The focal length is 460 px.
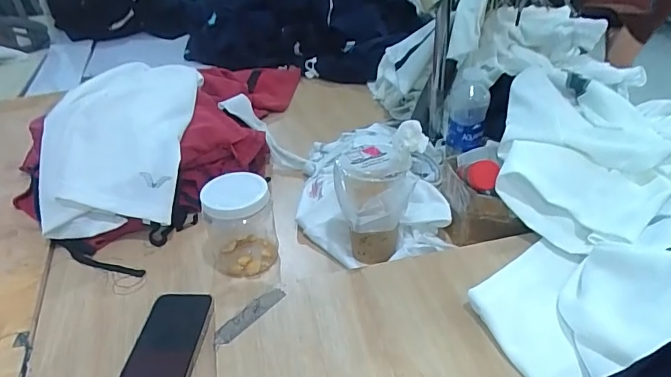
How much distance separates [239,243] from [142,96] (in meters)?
0.309

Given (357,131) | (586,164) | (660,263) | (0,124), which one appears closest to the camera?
(660,263)

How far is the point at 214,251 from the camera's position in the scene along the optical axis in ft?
2.252

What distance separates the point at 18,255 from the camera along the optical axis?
2.249ft

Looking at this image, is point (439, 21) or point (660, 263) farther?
point (439, 21)

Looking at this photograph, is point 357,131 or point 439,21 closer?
point 439,21

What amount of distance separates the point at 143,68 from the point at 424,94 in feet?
1.839

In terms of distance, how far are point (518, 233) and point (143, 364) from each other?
512 millimetres

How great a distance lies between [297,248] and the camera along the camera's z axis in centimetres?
70.9

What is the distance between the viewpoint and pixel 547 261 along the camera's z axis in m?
0.587

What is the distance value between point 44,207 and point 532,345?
67.9 centimetres

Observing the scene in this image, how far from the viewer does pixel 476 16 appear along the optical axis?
2.341 ft

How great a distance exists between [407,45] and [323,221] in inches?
19.98

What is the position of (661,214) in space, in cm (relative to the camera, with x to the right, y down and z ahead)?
(40.0, 3.2, 56.4)

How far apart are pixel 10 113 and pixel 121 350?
842mm

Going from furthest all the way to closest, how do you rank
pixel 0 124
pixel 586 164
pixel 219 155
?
pixel 0 124 > pixel 219 155 > pixel 586 164

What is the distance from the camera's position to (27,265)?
0.663 m

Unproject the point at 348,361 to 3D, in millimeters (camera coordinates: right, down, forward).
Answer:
(14, 182, 481)

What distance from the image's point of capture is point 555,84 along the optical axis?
0.736 m

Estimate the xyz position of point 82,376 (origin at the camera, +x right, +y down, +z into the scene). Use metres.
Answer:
(-0.290, 0.215, 0.517)

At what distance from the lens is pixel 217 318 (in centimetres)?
53.6

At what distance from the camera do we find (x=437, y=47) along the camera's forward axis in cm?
86.0

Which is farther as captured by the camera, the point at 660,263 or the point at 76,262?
the point at 76,262
